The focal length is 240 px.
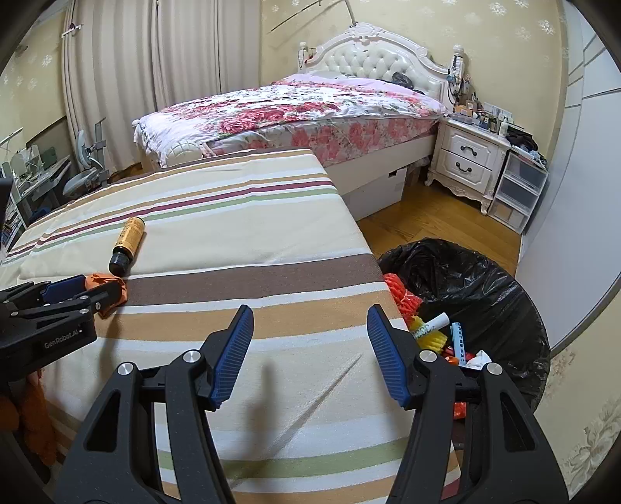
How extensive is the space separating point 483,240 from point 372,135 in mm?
927

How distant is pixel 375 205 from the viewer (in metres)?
1.313

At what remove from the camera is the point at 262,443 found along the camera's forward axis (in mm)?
91

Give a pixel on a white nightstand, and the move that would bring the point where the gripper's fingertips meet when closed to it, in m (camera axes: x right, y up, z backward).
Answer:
(466, 155), offset (1.046, 0.677, -1.148)

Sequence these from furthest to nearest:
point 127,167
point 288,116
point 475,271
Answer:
point 127,167 → point 288,116 → point 475,271

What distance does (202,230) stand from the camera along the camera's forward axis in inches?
8.52

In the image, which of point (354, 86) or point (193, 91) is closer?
point (354, 86)

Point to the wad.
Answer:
(103, 279)

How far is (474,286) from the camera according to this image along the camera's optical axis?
0.278m

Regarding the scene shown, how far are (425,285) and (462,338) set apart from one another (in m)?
0.101

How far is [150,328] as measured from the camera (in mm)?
137

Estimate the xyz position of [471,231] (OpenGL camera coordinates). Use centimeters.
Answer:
(99.1, 11.6, -123.7)

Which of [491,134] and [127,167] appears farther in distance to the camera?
[127,167]

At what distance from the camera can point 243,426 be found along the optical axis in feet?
0.320

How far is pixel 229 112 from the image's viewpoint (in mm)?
676

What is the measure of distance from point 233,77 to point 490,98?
9.144ft

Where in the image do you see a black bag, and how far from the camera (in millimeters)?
(485, 271), 277 millimeters

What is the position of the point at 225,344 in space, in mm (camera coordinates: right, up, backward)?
(-32, -35, -81)

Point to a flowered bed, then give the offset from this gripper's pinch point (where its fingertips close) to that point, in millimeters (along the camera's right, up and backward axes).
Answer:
(291, 109), offset (-67, 511, -573)

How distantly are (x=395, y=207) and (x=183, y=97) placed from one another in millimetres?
2542

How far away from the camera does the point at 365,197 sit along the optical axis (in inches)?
47.49
